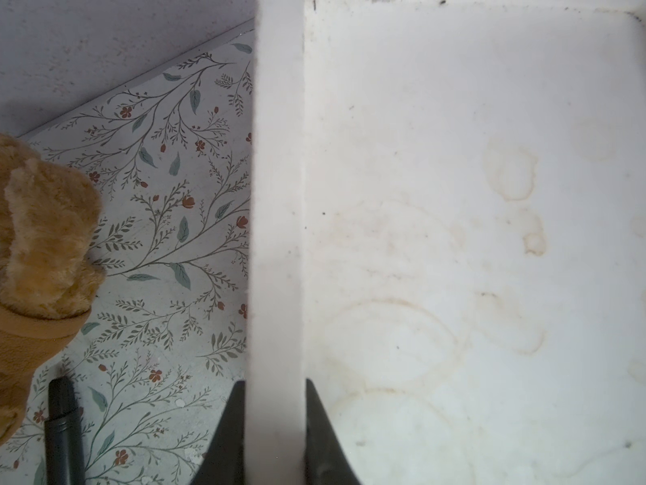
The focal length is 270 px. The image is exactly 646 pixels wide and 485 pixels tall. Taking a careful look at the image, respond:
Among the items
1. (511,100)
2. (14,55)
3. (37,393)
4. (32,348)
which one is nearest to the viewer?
(511,100)

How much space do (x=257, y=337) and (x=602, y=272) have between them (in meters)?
0.144

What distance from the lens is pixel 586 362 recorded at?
0.123 meters

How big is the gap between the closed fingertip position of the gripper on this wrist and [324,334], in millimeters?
25

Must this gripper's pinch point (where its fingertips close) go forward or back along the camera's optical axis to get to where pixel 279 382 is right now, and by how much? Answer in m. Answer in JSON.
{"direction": "back", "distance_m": 0.024}

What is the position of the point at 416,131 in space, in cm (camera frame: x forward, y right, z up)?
(12.3, 3.9, 4.5)

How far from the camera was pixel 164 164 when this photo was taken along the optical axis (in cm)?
32.4

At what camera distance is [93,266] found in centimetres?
29.5

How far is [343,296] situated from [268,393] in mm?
50

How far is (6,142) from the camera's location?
235 mm

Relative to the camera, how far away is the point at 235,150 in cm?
33.9

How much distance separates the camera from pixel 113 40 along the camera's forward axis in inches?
11.61

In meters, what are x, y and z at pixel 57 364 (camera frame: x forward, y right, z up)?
(0.278, -0.311, -0.134)

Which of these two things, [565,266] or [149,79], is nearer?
[565,266]

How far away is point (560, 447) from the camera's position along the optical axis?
118 mm

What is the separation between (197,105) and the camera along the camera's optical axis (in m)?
0.339

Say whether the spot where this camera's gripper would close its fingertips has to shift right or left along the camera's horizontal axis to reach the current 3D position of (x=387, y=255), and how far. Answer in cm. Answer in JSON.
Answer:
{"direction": "right", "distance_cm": 3.9}

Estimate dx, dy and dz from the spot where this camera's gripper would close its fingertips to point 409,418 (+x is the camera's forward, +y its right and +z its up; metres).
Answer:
(0.016, 0.046, -0.014)

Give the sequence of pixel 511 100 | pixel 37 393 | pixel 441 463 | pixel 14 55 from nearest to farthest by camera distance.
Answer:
pixel 441 463 < pixel 511 100 < pixel 14 55 < pixel 37 393

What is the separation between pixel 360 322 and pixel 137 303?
0.306 meters

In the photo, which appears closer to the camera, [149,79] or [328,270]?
[328,270]

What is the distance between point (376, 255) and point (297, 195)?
0.167 feet

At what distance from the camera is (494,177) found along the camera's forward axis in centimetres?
12.6

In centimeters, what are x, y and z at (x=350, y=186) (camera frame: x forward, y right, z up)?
(11.6, 1.1, 2.2)

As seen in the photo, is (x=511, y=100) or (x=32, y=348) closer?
(x=511, y=100)

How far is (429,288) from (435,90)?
0.264 feet

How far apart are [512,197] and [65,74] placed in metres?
0.462
